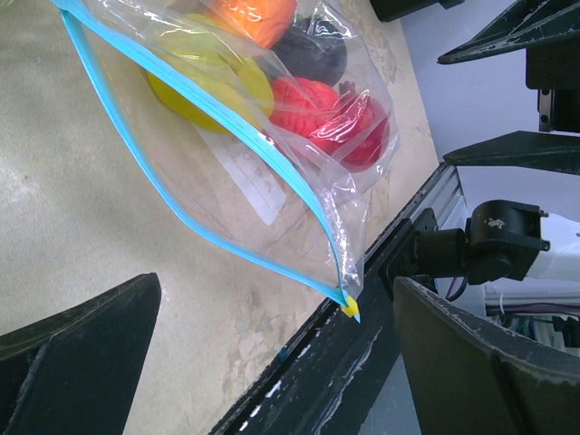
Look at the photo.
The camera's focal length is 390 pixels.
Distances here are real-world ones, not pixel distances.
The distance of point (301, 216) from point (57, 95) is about 21 centimetres.
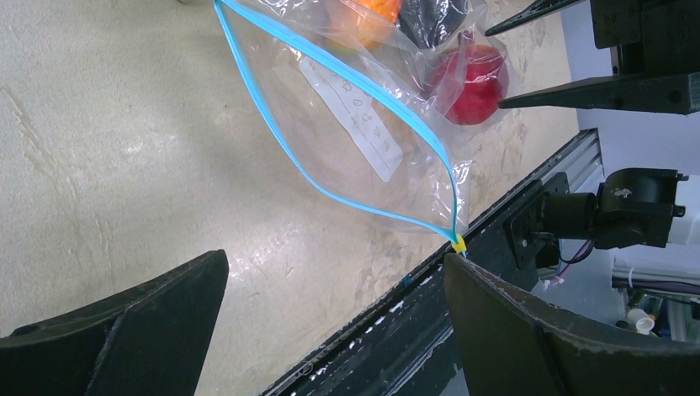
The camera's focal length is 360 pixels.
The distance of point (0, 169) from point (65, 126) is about 3 centimetres.
